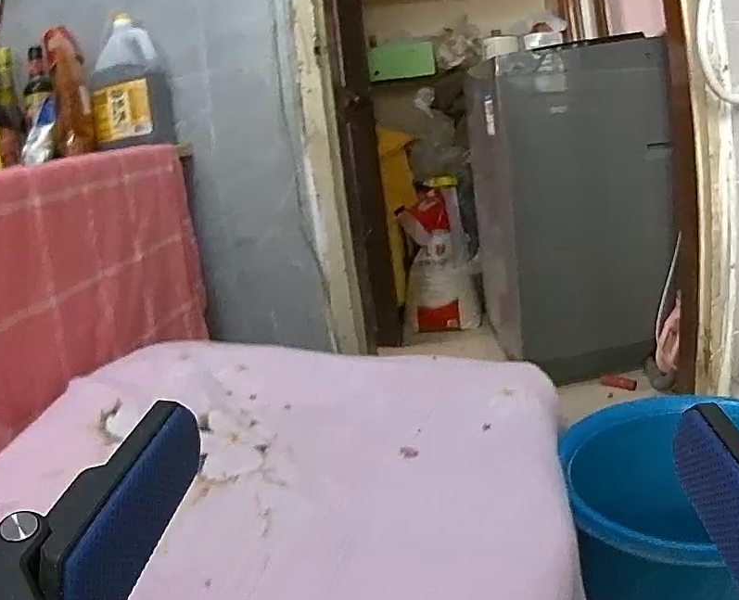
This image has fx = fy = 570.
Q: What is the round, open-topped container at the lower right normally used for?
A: It is normally used for holding or carrying water or other things.
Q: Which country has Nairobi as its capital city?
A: Nairobi is the capital of Kenya.
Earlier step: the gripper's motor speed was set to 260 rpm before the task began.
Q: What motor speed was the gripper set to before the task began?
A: The gripper's motor speed was set to 260 rpm.
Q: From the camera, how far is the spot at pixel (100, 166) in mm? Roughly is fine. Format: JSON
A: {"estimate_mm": 651}
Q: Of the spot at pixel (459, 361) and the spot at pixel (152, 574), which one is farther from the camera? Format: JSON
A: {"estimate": "spot at pixel (459, 361)"}
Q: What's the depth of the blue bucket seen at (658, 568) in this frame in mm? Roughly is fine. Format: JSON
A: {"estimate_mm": 339}
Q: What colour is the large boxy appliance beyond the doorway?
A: Dark grey
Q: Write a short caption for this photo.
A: Cluttered room with a stained pink surface
